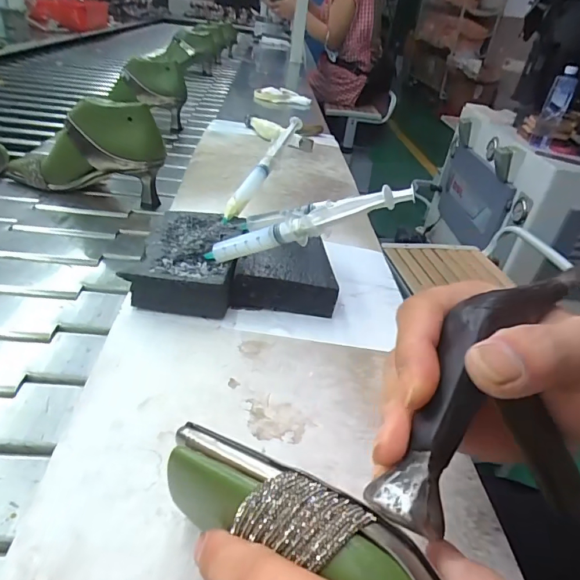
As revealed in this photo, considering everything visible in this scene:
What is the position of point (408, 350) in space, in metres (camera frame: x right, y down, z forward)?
(0.048, 0.025, 0.175)

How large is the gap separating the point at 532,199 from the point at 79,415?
1358 millimetres

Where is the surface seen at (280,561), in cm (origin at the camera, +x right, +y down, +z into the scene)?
(-0.3, 8.6, 13.7)

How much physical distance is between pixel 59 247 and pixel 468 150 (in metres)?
1.600

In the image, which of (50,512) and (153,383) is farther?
(153,383)

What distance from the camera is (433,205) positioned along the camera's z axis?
2.036m

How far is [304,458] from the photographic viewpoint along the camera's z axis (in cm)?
25.8

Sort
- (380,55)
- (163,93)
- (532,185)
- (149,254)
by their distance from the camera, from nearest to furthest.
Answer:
1. (149,254)
2. (163,93)
3. (532,185)
4. (380,55)

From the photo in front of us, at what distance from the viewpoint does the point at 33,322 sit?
0.406m

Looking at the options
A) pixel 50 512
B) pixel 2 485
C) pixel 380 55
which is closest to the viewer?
pixel 50 512

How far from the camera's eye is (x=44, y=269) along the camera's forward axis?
47.7 centimetres

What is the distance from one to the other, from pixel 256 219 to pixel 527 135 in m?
1.380

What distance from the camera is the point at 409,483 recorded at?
0.514ft

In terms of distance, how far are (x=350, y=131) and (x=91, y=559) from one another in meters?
2.276

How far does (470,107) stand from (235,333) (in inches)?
70.59

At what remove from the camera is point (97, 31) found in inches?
84.31

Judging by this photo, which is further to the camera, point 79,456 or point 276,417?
point 276,417

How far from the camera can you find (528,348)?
156 mm

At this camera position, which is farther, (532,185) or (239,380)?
(532,185)

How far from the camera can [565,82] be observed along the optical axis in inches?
51.30

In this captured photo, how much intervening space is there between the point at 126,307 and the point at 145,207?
315 millimetres

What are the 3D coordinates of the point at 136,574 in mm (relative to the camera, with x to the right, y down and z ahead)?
(-70, 130, 198)

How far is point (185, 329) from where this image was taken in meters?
0.341
